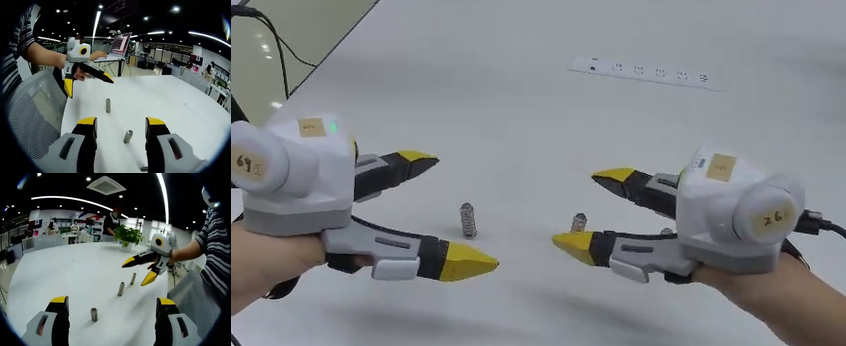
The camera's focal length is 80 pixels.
Operator: How far is the point at column 88, row 85 beyond the point at column 168, row 99 as seen from the camera? (in inches) Just the number.
Robot: 3.6
Operator: How far is the point at column 88, row 42 beyond the point at column 111, row 87 as seen from the camera? (in inches) Just the number.
Robot: 161.5
Operator: How far is the laptop located at column 120, row 43 beyond the point at column 99, row 99 as seen from the camera? (in inches) Just the number.
Robot: 12.6
Operator: How far is the point at column 62, row 113 beyond the point at column 137, row 128 as seen from the camera? (in inches) Just the number.
Robot: 1.3
Operator: Give me the direct distance from the point at column 99, row 99 to the point at column 88, row 42. (in inches) Just the number.
Robot: 221.3
